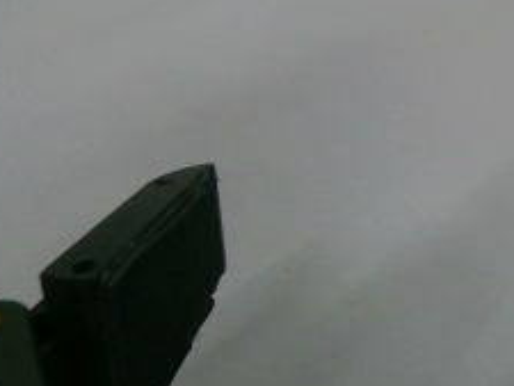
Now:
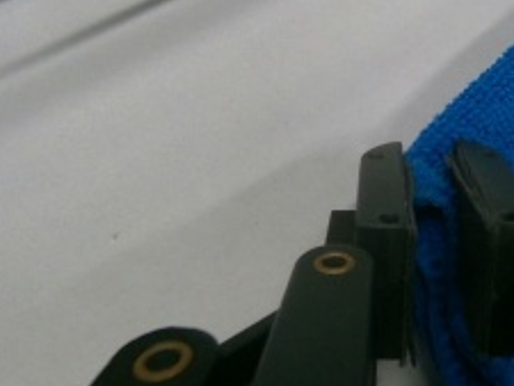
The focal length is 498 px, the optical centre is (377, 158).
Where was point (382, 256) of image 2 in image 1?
on the gripper
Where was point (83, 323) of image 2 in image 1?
out of view
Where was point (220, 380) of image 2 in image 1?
on the gripper
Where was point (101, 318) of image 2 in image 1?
out of view
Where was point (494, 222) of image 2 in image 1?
on the gripper
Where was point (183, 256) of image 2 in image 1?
out of view
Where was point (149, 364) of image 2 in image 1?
on the gripper
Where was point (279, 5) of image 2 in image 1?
out of view
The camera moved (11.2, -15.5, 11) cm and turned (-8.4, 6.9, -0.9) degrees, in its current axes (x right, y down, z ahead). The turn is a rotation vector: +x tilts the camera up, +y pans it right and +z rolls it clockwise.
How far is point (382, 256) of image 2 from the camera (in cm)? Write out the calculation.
In image 1: it moves with the camera, so can't triangulate
Depth by eye ≈ 7.0 cm
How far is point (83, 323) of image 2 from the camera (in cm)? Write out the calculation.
In image 1: out of view, so can't triangulate
Depth by eye ≈ 9.4 cm
